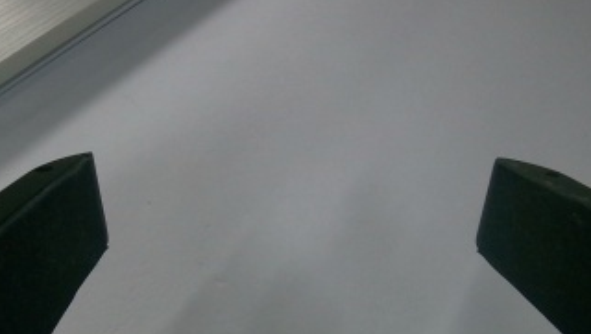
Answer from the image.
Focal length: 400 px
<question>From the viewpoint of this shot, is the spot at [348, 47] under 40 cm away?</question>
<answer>yes</answer>
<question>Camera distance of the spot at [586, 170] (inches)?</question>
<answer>6.6 in</answer>
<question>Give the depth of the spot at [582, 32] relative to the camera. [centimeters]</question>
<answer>21.5 cm</answer>
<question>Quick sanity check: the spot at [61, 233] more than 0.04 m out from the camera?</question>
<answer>yes</answer>
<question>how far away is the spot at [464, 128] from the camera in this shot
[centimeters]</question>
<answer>17.8 cm</answer>
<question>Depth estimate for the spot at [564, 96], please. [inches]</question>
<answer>7.5 in</answer>
